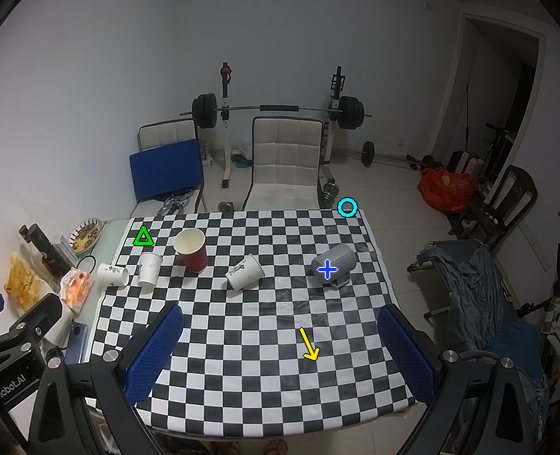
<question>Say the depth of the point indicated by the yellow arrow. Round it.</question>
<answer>48 centimeters</answer>
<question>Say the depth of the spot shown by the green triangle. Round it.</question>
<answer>72 centimeters</answer>
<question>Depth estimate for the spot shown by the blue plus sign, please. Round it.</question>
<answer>58 centimeters</answer>
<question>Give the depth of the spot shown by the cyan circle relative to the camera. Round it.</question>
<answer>195 centimeters</answer>
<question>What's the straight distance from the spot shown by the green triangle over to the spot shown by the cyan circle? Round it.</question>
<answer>163 centimeters</answer>
